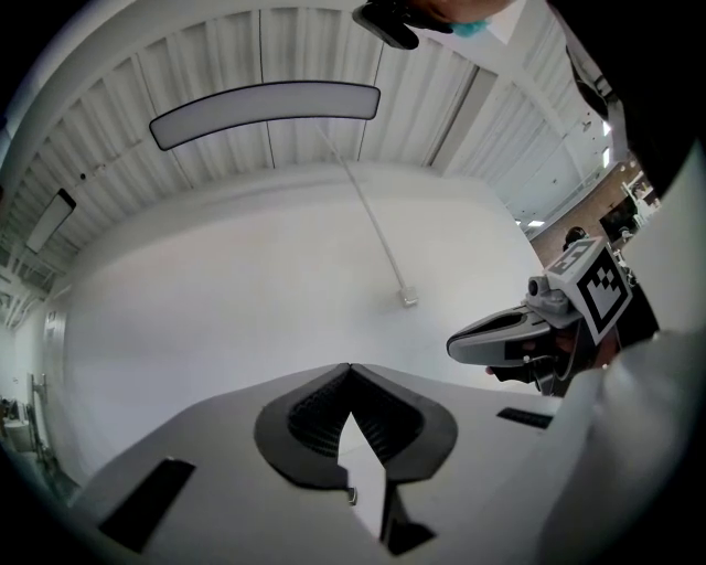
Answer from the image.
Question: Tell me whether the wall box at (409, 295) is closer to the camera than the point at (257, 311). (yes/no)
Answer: no

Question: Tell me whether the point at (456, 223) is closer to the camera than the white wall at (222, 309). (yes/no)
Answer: no

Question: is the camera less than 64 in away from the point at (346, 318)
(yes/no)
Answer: yes

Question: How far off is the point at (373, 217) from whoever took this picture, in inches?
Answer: 38.9 in

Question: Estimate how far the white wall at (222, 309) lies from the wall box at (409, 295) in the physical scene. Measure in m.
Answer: 0.890 m

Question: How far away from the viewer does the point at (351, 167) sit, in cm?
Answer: 119.4 cm

